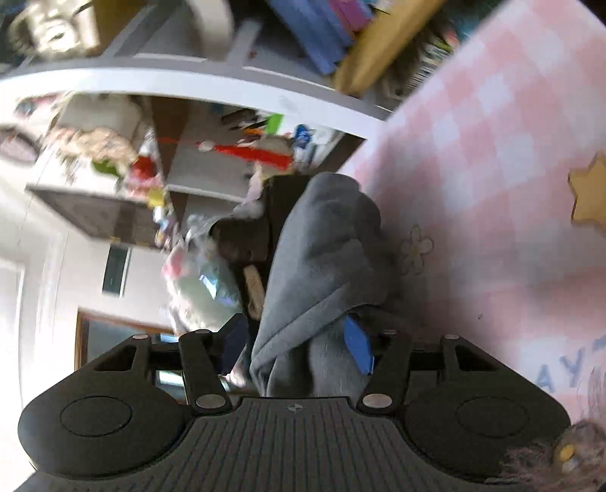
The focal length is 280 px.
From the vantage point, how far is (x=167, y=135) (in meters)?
0.533

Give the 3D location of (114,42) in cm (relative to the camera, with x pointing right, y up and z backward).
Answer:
(-20.6, 24.2, -20.8)

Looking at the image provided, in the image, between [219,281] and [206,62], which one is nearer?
[206,62]

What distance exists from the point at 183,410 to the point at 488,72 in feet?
0.738

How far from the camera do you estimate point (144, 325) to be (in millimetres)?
2288

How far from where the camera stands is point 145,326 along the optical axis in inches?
90.03

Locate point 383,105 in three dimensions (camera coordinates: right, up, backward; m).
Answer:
(0.098, 0.159, -0.264)

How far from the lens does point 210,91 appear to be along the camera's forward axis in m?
0.241

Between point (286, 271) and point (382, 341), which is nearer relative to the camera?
point (382, 341)

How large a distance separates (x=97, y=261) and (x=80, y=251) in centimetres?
21.7

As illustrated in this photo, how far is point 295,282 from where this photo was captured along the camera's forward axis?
0.158 meters

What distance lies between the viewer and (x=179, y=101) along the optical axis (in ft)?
1.791

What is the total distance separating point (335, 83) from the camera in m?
0.282

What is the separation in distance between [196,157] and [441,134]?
625 mm

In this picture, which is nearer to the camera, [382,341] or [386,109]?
[382,341]

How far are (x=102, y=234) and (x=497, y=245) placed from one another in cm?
273.1

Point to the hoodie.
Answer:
(317, 265)

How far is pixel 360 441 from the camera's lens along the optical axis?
44 mm
